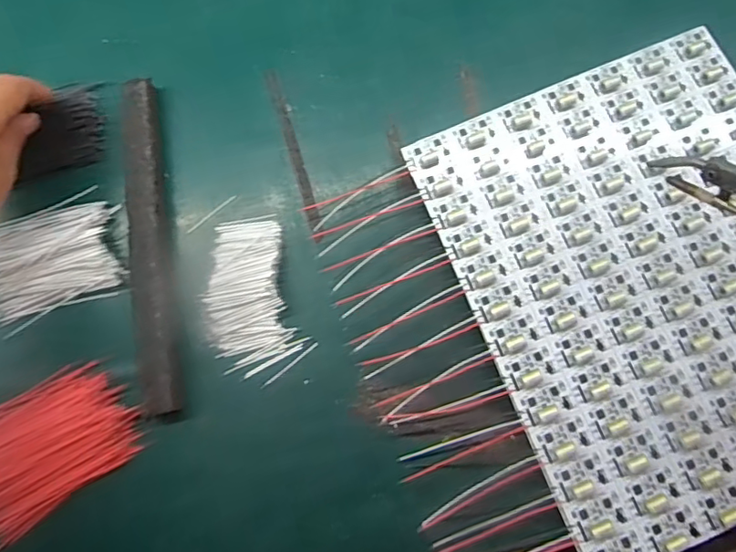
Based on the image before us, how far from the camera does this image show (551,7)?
15.49 inches

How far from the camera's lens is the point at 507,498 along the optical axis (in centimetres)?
35.1

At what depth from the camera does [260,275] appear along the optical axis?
0.376 meters

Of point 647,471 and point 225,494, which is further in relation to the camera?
point 225,494

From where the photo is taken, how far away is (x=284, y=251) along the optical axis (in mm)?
387

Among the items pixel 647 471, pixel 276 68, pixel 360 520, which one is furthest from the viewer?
pixel 276 68

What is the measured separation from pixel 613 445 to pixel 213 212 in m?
0.306

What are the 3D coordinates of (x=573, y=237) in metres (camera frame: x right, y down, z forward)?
(0.136, -0.026, 0.348)

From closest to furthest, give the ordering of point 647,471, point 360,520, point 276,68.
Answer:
point 647,471 < point 360,520 < point 276,68

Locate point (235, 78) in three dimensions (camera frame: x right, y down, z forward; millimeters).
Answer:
(-102, -156, 418)

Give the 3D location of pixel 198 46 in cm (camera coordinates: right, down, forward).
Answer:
(-13.4, -18.4, 42.5)

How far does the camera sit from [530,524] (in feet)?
1.142

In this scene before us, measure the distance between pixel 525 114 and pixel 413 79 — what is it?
0.092 m

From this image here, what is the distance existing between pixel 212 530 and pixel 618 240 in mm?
317

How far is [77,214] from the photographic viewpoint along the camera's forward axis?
405mm

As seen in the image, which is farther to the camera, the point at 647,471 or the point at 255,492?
the point at 255,492

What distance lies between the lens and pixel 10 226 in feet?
1.364

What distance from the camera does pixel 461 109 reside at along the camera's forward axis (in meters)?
0.392

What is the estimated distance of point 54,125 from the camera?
409mm

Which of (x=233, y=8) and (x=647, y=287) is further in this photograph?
(x=233, y=8)

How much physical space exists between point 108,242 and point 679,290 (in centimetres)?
38.7

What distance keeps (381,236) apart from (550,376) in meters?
0.146

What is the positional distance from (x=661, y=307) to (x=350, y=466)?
22.3cm
